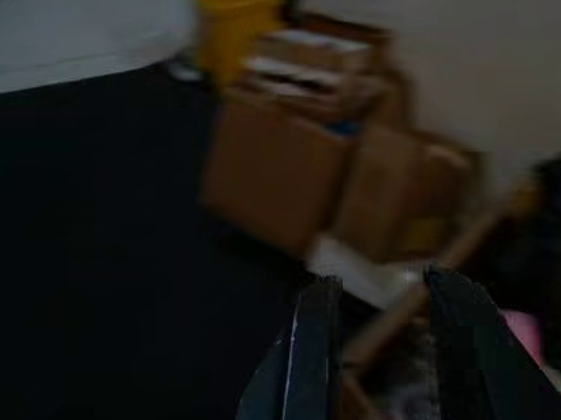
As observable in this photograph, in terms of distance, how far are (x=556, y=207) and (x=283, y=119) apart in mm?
478

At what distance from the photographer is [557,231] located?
26.97 inches

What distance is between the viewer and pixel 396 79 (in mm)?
1036

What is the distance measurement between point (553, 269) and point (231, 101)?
24.54 inches

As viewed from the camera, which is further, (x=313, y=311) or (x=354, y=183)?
(x=354, y=183)

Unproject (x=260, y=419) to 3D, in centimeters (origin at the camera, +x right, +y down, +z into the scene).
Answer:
(-0.3, 2.7, 7.3)

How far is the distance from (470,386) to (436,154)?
845mm

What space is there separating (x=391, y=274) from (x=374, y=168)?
0.622 ft

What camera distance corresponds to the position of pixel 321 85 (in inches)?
37.31

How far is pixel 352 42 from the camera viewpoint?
1013 millimetres

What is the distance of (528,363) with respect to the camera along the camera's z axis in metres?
0.079

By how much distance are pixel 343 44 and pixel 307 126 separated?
17.5cm

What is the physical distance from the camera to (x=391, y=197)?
90.3 cm

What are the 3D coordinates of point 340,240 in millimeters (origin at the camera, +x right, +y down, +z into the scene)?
(110, 55, 993)

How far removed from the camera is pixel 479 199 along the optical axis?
1004 mm

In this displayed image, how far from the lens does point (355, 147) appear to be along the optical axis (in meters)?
0.947

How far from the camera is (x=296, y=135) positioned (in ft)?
3.170

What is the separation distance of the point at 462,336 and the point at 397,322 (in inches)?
22.26

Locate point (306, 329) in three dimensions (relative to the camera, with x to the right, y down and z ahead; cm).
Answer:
(0.4, 1.9, 8.7)
